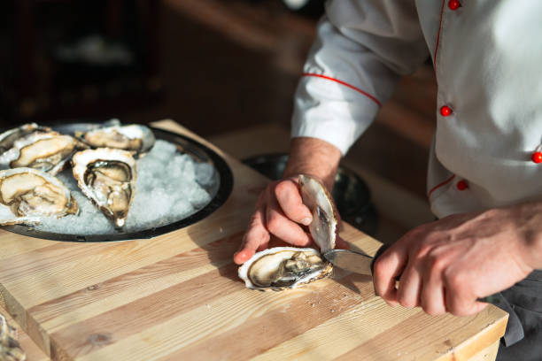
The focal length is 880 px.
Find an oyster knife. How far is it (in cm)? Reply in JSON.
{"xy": [367, 264], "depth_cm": 78.0}
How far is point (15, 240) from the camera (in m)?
0.826
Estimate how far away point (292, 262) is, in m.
0.810
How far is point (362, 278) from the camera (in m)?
0.813
